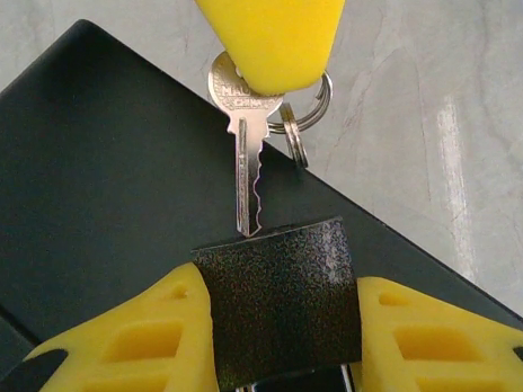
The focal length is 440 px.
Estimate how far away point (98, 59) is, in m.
0.126
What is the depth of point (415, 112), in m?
0.309
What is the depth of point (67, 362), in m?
0.060
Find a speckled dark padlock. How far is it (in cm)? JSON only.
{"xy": [282, 284], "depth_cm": 8.5}
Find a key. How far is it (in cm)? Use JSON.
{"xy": [249, 109], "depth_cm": 9.2}
